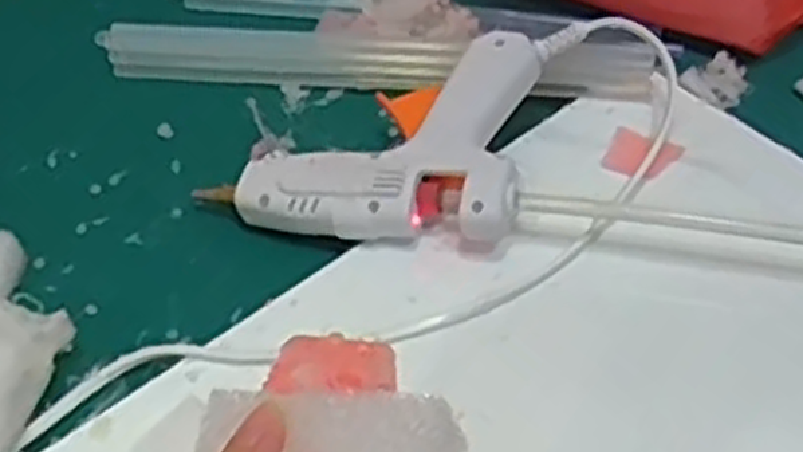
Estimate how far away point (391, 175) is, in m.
0.446
